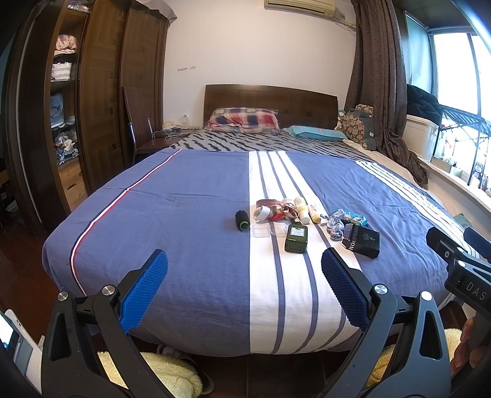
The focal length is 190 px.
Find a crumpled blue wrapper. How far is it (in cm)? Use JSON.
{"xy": [351, 217], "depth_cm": 40.8}
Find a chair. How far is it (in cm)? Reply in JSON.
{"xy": [138, 128], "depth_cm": 144.6}
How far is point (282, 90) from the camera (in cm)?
177.6
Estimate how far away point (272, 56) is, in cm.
164.2
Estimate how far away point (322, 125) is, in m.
1.879
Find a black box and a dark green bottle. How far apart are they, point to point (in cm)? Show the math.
Black box: at (362, 240), depth ≈ 31.6 cm
Dark green bottle: at (296, 238), depth ≈ 33.0 cm
Difference in the image plane ≈ 13.8 cm
Depth difference = 33.0 - 31.6 = 1.4 cm
Straight-line distance = sqrt(difference in the image plane^2 + depth difference^2) = sqrt(13.8^2 + 1.4^2) = 13.9 cm
